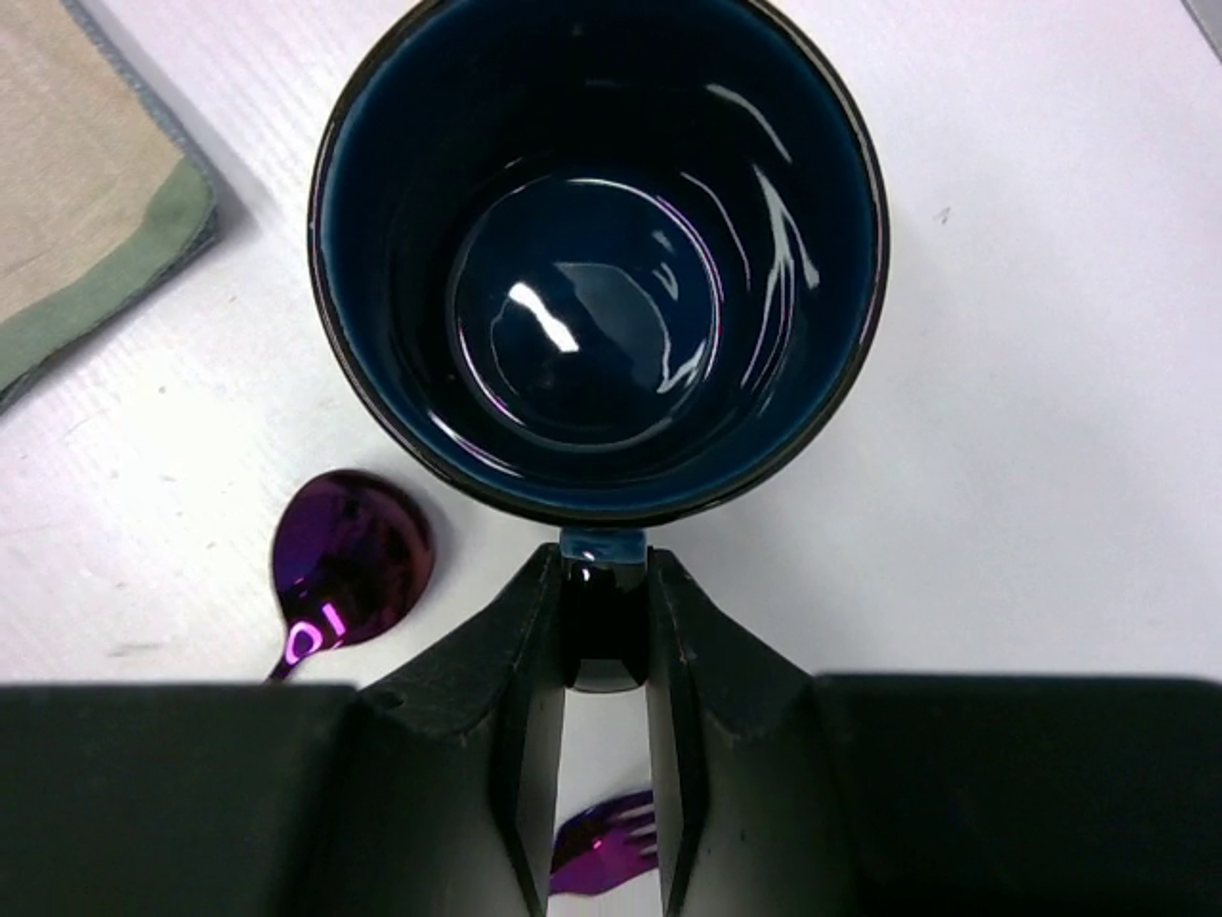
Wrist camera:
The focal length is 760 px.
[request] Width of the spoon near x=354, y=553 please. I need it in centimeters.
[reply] 3.7
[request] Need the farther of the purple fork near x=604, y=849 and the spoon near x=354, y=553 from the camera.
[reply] purple fork
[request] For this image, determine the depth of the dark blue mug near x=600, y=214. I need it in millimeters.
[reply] 167
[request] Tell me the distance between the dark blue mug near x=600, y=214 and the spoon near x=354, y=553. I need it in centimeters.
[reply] 9.6
